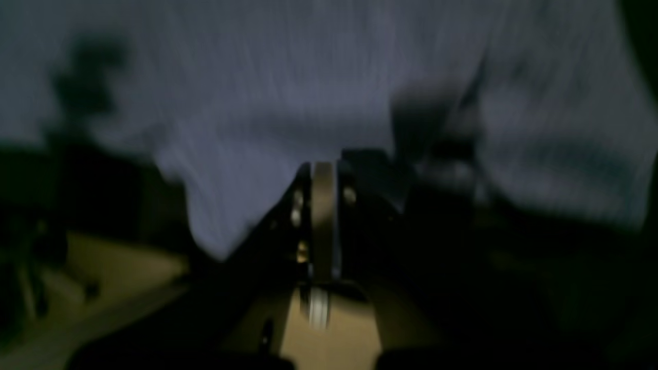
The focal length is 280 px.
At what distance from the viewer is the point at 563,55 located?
0.149 metres

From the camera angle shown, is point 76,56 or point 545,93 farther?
point 76,56

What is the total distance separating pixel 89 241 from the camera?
0.743ft

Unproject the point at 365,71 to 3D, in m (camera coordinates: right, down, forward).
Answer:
(0.021, -0.069, 0.170)

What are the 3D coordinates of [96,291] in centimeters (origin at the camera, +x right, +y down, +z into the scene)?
(-19.2, 8.7, 22.9)

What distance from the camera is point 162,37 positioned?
0.200 meters

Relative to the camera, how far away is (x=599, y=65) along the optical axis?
14.5cm

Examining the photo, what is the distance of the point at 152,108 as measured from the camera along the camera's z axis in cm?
20.5

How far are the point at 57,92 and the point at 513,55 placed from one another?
328 mm

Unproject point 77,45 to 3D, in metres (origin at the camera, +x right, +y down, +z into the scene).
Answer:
(-0.197, -0.109, 0.216)

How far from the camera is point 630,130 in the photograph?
5.70 inches

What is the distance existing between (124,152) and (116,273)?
0.317 ft

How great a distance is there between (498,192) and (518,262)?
42mm

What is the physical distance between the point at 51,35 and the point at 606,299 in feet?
1.394

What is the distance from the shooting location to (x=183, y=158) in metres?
0.200

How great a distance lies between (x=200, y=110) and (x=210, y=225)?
0.080 m

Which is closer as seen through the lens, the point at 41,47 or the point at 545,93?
the point at 545,93

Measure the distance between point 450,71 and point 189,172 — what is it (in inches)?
7.15

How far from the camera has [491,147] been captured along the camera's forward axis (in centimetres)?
15.9

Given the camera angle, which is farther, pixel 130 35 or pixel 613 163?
pixel 130 35

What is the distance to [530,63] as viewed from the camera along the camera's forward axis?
15.2cm
